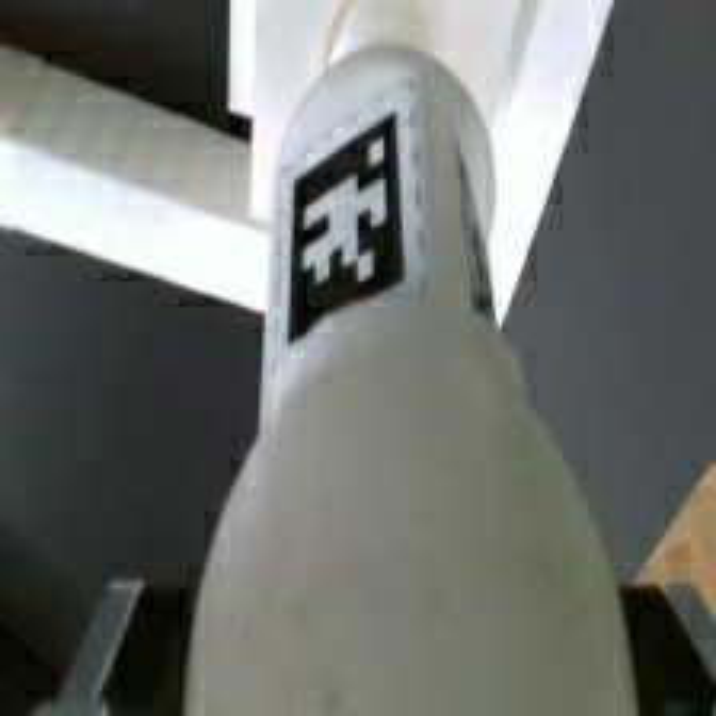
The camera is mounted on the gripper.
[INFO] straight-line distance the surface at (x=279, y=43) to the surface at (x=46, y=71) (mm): 102
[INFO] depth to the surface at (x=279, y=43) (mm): 129
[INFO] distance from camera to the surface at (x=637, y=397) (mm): 244
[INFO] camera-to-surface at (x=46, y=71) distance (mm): 177
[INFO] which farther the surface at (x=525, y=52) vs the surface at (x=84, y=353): surface at (x=84, y=353)
